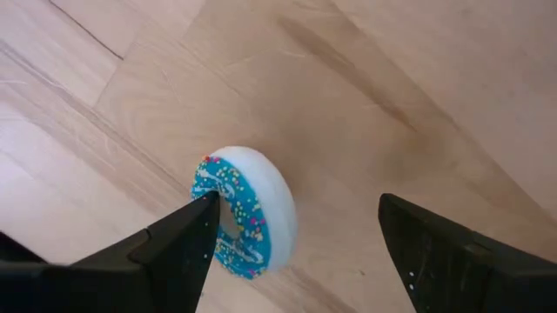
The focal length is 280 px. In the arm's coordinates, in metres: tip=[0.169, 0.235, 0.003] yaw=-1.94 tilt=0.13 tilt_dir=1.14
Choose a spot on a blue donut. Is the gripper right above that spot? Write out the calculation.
Blue donut: pixel (244, 213)
Going straight down, the gripper lands at: (306, 187)
Offset right in the picture ≈ -0.021 m
Offset up in the picture ≈ -0.001 m
Picture right, in the arm's axes = (cos(yaw), sin(yaw)) = (cos(-1.94), sin(-1.94)) = (-0.361, -0.933)
Picture up, in the arm's axes = (-sin(yaw), cos(yaw)) = (0.933, -0.361)
Move = offset right × picture right + offset up × picture up = -0.021 × (-0.361, -0.933) + (-0.001) × (0.933, -0.361) = (0.007, 0.020) m
New position = tip + move = (0.169, 0.235) + (0.007, 0.020) = (0.176, 0.255) m
Length of the move = √(0.007² + 0.020²) = 0.021 m
Lined up (within 0.02 m)? 0.021 ≥ 0.02, so no
